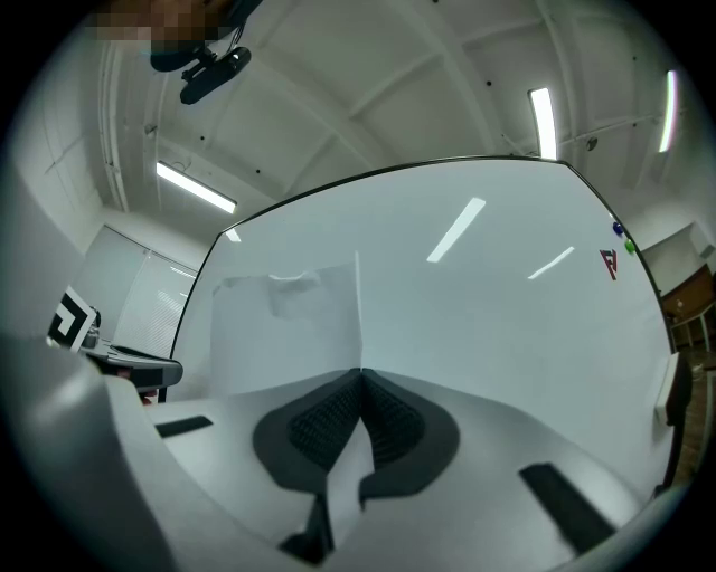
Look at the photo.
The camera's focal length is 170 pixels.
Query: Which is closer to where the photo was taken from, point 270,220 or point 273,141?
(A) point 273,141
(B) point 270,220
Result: B
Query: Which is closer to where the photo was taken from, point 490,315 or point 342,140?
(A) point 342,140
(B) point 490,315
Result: B
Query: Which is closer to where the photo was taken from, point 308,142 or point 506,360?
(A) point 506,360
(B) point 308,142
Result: A
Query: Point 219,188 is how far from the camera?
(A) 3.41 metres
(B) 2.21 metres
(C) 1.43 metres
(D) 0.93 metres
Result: B
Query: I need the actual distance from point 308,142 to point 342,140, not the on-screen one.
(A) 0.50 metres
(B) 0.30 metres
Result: A
